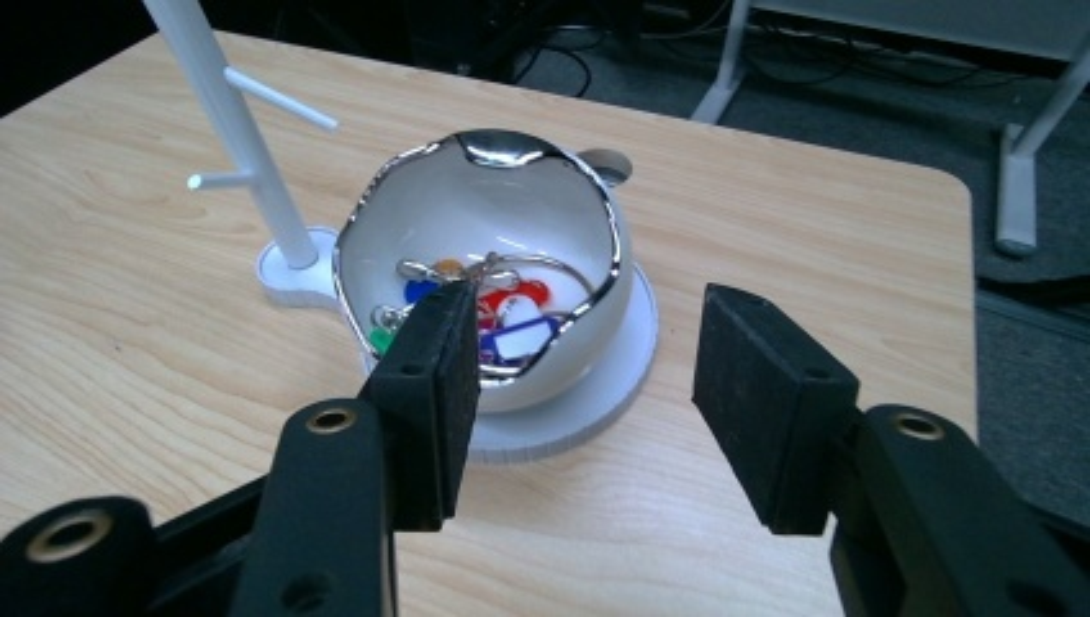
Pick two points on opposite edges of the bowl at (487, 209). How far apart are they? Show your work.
Physical span ~ 13.5 cm
Opposite edges: (352, 216), (620, 315)
Span in pixels = sqrt((620 - 352)**2 + (315 - 216)**2) = 286 px
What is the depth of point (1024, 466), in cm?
89.3
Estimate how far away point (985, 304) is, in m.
1.08
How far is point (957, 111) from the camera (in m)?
1.50
